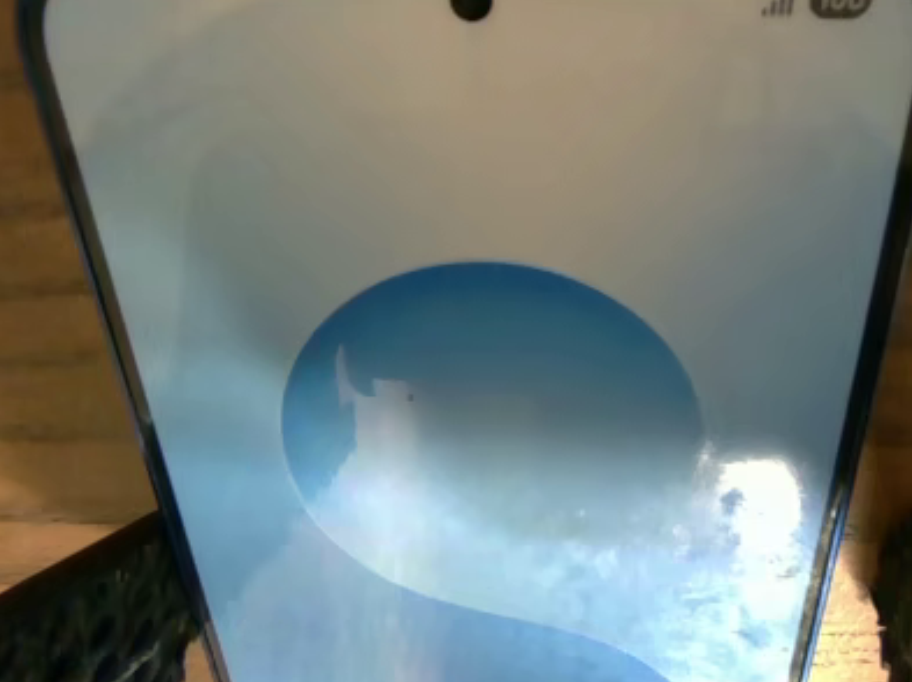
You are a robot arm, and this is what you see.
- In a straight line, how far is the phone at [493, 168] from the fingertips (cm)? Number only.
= 5.2
